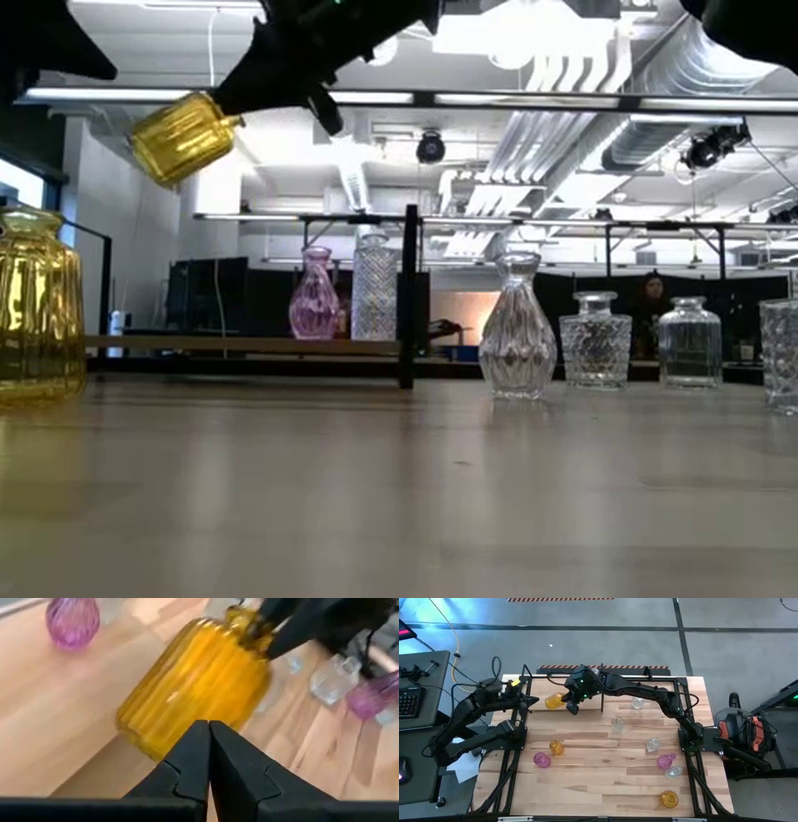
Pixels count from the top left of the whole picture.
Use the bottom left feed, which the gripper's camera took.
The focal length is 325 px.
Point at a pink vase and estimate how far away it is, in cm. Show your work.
Position in the image: (73, 603)
Edges: (50, 601), (97, 603)
Size in the image = √((97 - 50)² + (603 - 601)²) = 47 px
Real size ≈ 4.9 cm
Distance from the camera = focal length × real size / size in the image = 325 × 4.9 / 47 = 33.9 cm
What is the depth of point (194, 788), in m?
0.062
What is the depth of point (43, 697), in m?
0.343
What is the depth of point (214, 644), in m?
0.180
